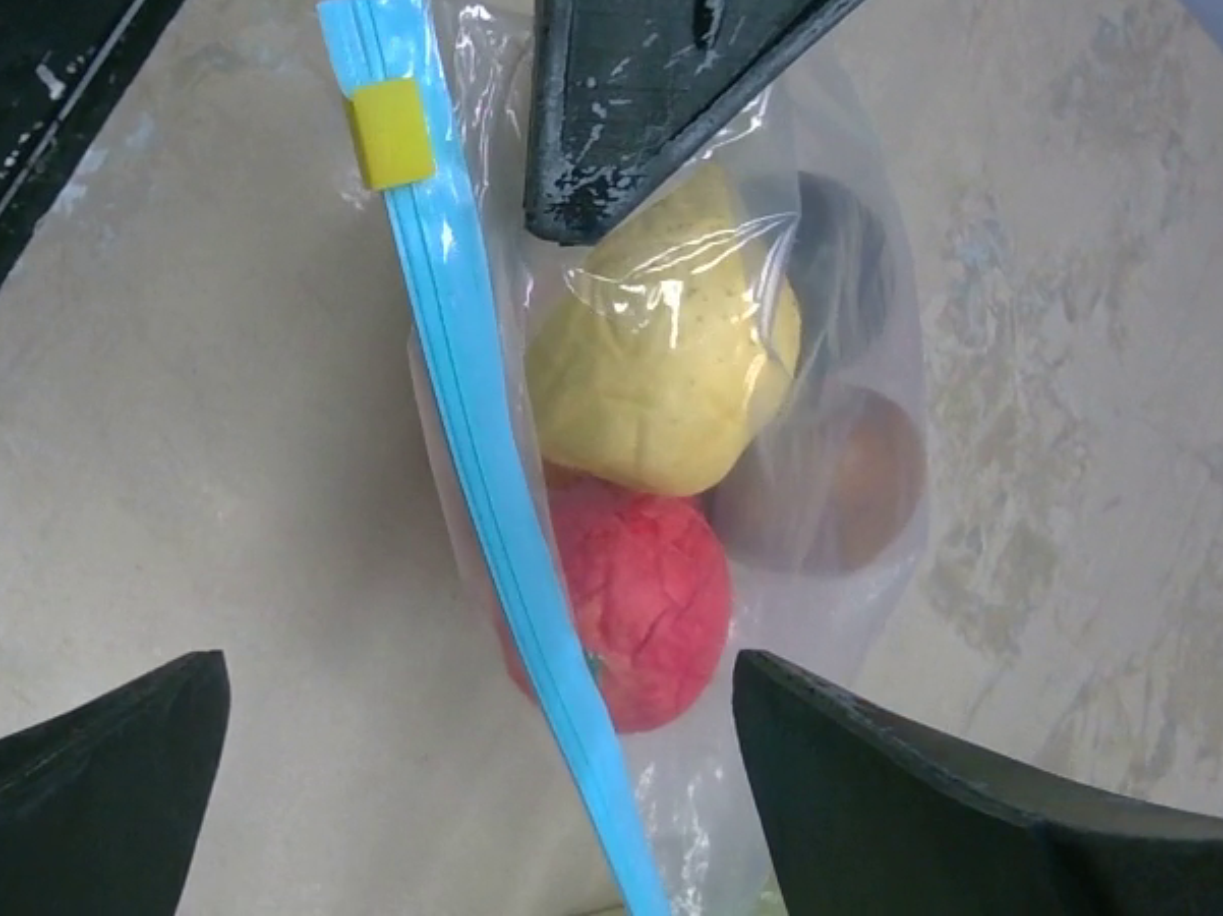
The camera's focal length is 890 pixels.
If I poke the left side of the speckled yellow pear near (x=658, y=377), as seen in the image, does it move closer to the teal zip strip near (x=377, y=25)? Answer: no
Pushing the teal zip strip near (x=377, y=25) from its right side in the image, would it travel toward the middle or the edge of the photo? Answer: the edge
